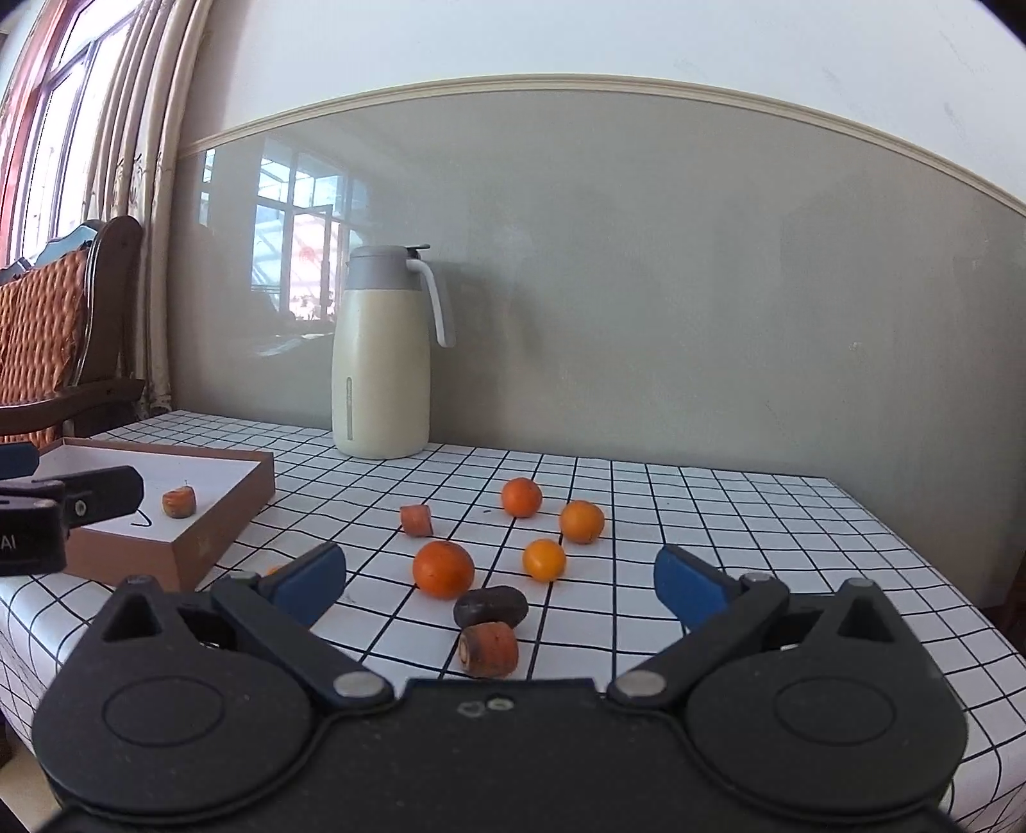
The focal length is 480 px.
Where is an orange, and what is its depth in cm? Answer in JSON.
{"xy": [443, 568], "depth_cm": 31.3}
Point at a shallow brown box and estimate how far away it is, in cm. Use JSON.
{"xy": [168, 550], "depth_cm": 25.8}
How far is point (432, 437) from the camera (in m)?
0.739
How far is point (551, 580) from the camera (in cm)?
35.0
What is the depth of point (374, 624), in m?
0.285
